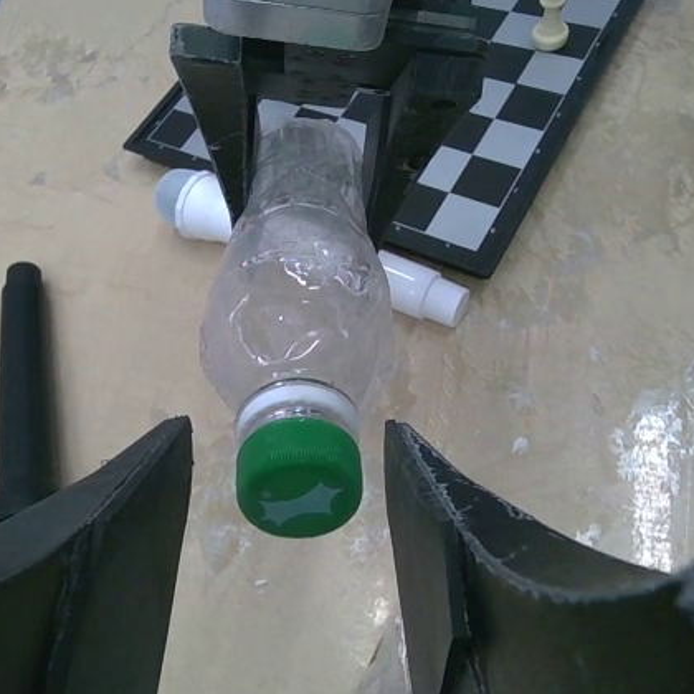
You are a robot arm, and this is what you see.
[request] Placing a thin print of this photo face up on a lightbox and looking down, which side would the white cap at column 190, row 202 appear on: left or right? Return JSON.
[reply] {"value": "left"}
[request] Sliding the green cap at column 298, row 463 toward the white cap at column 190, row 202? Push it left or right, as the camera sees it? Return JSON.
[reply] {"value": "left"}
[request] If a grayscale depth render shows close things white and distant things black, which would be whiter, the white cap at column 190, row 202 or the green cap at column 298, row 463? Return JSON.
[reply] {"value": "the green cap"}
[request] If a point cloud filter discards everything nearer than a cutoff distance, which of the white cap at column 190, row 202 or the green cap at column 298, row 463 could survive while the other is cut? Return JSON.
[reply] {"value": "the white cap"}
